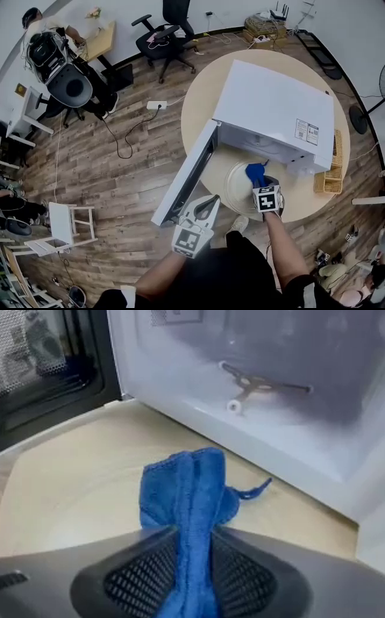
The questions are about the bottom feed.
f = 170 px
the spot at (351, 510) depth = 11.7 cm
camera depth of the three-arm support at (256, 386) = 22.8 cm
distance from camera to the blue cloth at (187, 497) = 11.3 cm
